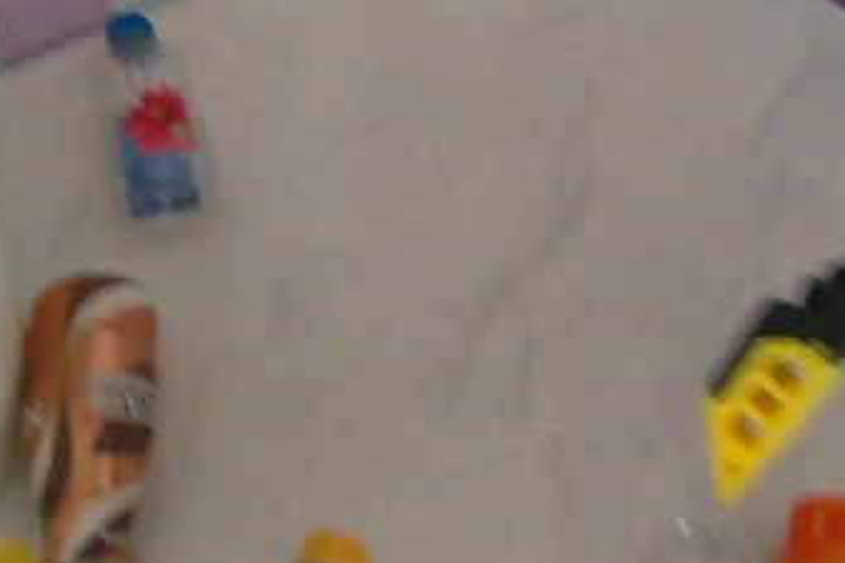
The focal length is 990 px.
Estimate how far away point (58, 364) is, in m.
0.447
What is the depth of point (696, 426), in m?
0.535
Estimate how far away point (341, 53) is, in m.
0.696
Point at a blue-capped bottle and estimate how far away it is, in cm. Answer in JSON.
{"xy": [163, 166], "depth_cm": 54.6}
